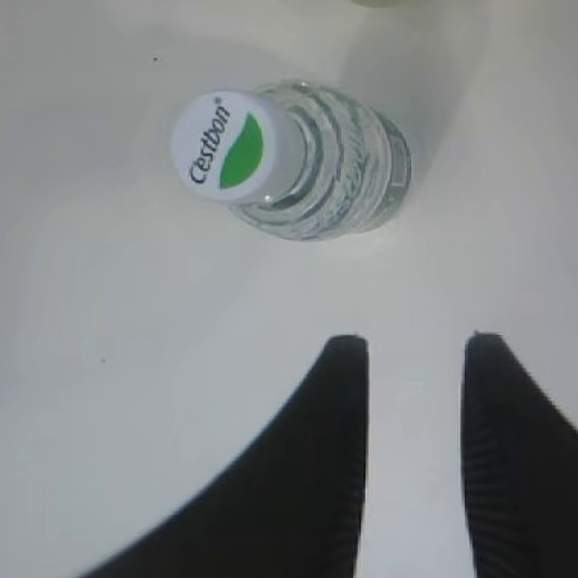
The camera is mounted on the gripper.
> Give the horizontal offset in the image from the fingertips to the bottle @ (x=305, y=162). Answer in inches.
About 1.2 inches to the left.
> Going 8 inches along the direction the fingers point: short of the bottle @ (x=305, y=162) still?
nope
